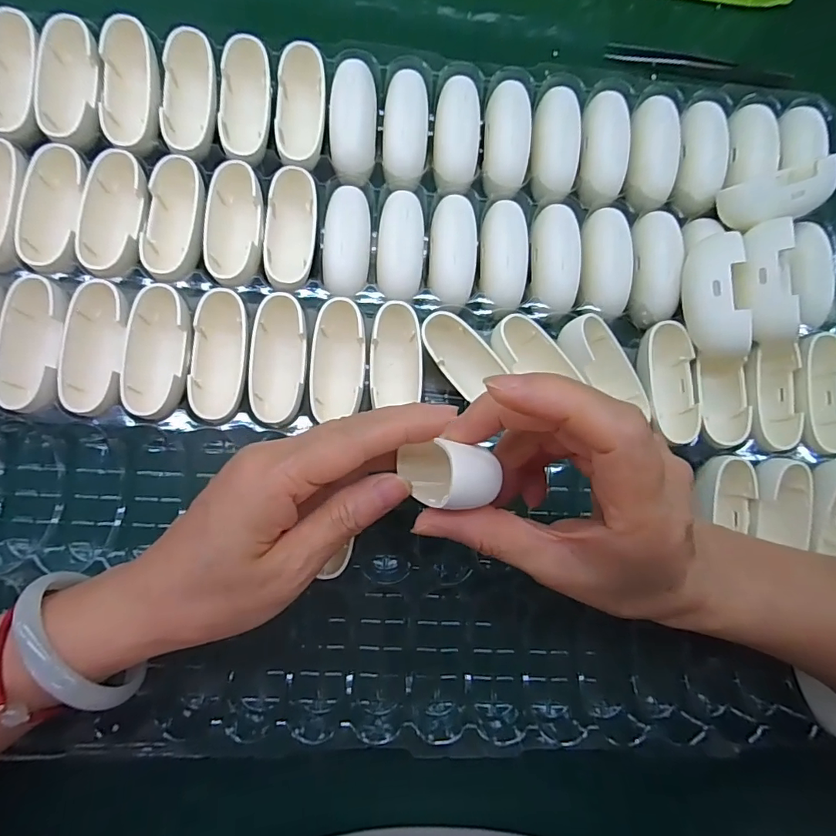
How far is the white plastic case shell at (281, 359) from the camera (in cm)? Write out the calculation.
Edge pixels: (283, 292), (272, 426)
Actual size ≈ 7.3 cm
Size in the image = √((283 − 272)² + (426 − 292)²) = 134 px
Focal length ≈ 490 px
Distance = focal length × actual size / size in the image = 490 × 7.3 / 134 = 26.7 cm
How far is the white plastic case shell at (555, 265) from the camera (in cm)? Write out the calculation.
Edge pixels: (559, 203), (557, 312)
Actual size ≈ 6.4 cm
Size in the image = √((559 − 557)² + (312 − 203)²) = 109 px
Distance = focal length × actual size / size in the image = 490 × 6.4 / 109 = 28.8 cm
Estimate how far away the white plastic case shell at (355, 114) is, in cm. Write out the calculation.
Edge pixels: (354, 58), (349, 184)
Actual size ≈ 7.4 cm
Size in the image = √((354 − 349)² + (184 − 58)²) = 126 px
Distance = focal length × actual size / size in the image = 490 × 7.4 / 126 = 28.8 cm
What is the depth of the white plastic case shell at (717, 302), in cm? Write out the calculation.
Edge pixels: (710, 235), (724, 358)
Actual size ≈ 6.9 cm
Size in the image = √((724 − 710)² + (358 − 235)²) = 124 px
Distance = focal length × actual size / size in the image = 490 × 6.9 / 124 = 27.3 cm
